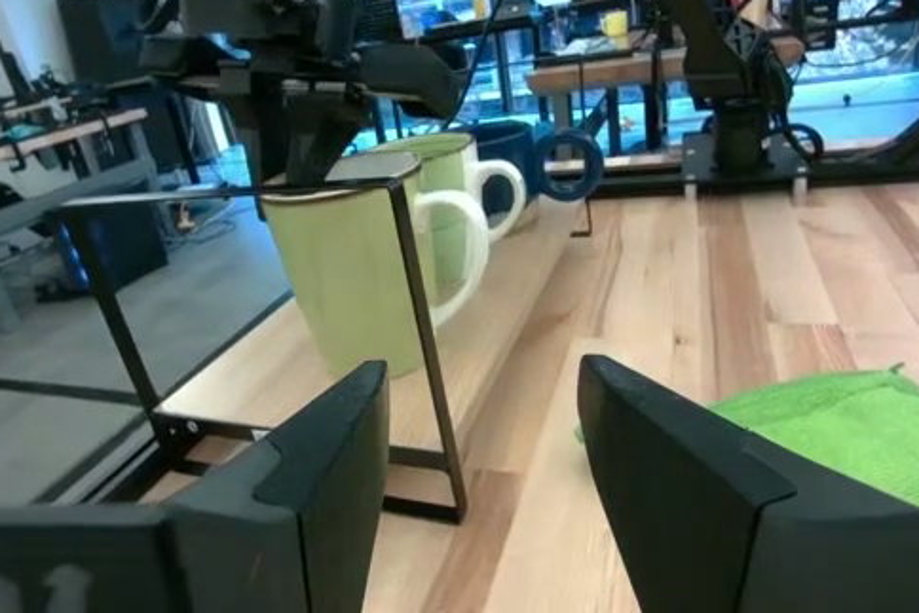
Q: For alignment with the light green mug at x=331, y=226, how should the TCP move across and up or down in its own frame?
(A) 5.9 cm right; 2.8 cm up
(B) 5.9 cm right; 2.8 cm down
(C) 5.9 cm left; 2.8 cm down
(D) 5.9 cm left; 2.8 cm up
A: C
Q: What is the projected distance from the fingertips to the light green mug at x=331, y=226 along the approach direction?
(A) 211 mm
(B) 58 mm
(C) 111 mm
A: A
